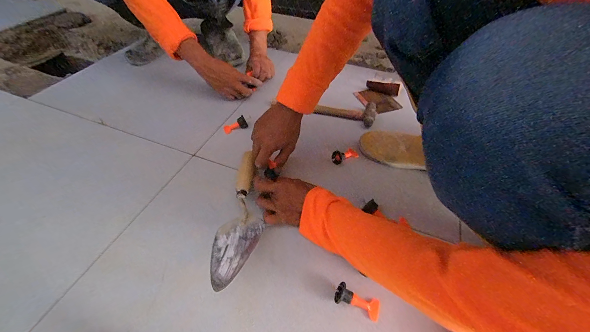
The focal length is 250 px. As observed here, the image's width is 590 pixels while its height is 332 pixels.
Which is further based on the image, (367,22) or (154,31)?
(154,31)

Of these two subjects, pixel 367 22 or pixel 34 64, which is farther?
pixel 34 64

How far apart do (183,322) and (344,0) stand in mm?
559

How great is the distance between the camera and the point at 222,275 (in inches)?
14.97

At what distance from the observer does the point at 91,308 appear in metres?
0.392

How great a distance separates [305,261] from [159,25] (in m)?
0.702

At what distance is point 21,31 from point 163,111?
930 mm

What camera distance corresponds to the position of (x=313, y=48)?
449mm

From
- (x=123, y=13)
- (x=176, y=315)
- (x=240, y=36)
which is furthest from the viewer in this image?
(x=240, y=36)

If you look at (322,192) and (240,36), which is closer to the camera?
(322,192)

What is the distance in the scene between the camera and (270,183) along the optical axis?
0.494 meters

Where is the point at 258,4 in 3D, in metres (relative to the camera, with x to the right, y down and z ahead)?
(-0.113, -0.493, 0.773)

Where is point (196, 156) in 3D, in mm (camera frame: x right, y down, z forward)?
(-238, -24, 611)

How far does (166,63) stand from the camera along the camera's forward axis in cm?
89.9

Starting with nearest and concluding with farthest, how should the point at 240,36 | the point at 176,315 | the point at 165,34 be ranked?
the point at 176,315 → the point at 165,34 → the point at 240,36

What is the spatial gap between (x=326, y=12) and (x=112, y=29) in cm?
125.6

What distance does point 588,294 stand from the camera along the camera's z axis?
0.146 m

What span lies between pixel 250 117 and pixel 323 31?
0.330m

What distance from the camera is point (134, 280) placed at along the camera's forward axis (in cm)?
42.6

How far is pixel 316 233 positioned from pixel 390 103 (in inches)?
19.58

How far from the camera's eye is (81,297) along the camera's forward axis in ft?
1.312

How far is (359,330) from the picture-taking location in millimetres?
378

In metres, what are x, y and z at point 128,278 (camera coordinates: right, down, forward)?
(-0.281, 0.190, 0.426)
